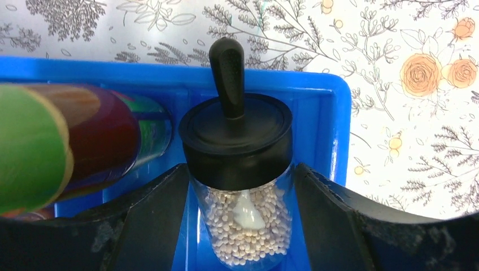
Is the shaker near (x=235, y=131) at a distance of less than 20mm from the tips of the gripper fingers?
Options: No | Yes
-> No
